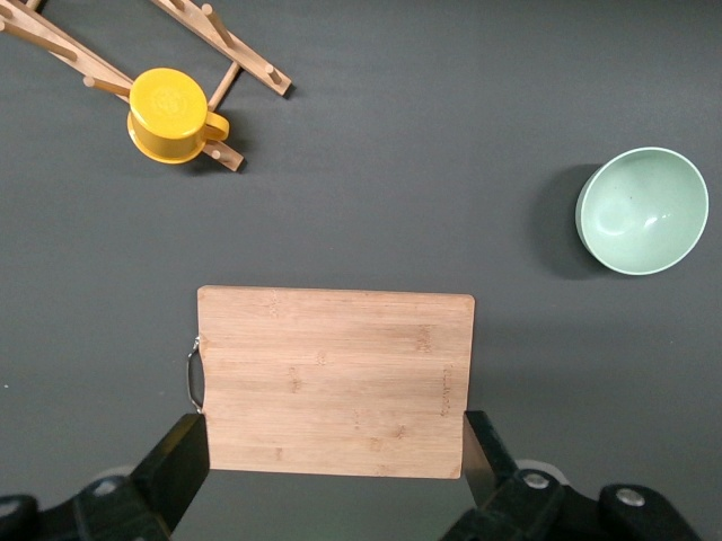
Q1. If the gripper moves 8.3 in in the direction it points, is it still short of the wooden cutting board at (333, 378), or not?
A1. yes

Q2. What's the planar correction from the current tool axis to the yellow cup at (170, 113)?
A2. To center the yellow cup at (170, 113) on the tool axis, the gripper moves 168 mm to the left and 190 mm up.

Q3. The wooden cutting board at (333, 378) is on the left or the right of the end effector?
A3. Left!

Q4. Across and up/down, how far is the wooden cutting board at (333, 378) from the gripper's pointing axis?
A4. You'd move 28 mm to the left and 96 mm down.

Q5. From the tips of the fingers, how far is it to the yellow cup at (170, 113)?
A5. The yellow cup at (170, 113) is 357 mm away.

